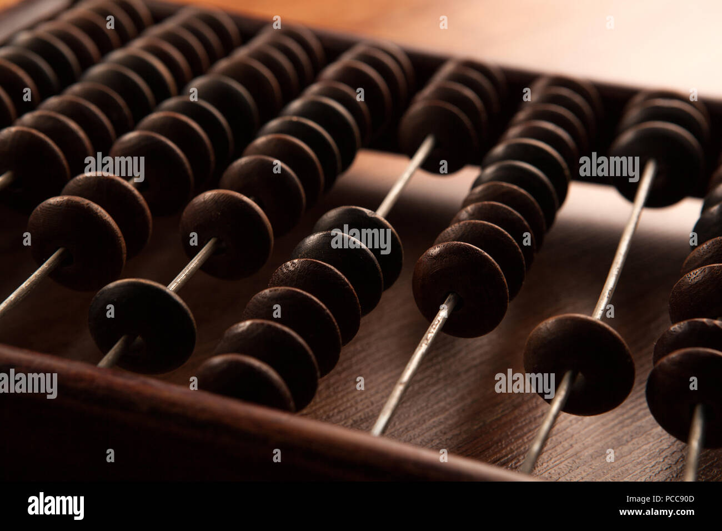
Edge to edge, the wooden bead located at (144, 324) spans 2.6 cm.
Out of the thin metal wire rod located at (414, 364) and the metal rod located at (625, 240), the one further from the camera is the metal rod.
The dark brown bead located at (582, 358) has a width of 2.6 cm.
Width-wise, the metal rod located at (625, 240) comes in at 0.3 cm.
The segment joining the wooden bead located at (144, 324) and the metal rod located at (625, 240) has a length of 13.1 cm.
